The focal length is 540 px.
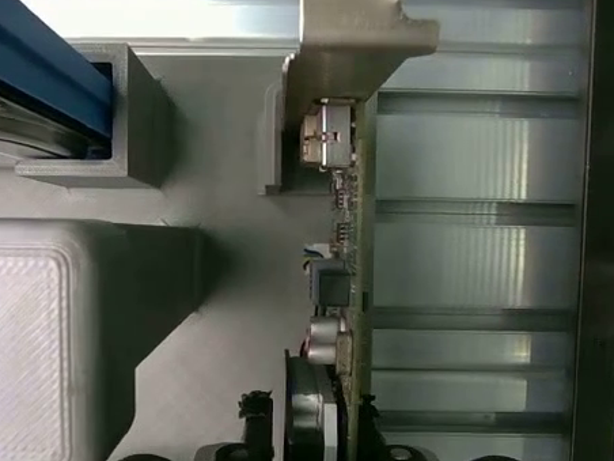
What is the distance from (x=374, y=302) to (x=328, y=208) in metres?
0.04

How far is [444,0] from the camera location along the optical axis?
0.651ft

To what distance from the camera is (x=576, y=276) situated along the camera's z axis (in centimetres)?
19.3

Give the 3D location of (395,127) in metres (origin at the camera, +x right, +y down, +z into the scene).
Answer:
(0.032, -0.037, 0.199)

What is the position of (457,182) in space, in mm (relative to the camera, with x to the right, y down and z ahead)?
(54, -17, 200)

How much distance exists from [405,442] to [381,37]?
0.17m

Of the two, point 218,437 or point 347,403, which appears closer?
point 347,403

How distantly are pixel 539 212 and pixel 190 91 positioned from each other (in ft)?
0.44

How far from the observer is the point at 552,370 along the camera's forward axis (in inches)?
7.90

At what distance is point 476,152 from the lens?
0.20 metres

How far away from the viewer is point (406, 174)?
199mm

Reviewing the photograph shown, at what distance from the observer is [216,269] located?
0.19 m

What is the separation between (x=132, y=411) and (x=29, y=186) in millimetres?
151

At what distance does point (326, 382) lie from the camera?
0.421 feet

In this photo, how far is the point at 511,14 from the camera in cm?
19.9

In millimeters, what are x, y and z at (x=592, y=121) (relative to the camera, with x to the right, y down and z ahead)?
(96, -36, 186)

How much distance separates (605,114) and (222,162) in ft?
0.43

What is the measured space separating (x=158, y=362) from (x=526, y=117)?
6.33 inches

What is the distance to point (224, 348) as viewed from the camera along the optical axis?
0.19 meters

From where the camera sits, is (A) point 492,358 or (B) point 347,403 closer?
(B) point 347,403

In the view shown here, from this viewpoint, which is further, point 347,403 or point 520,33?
point 520,33
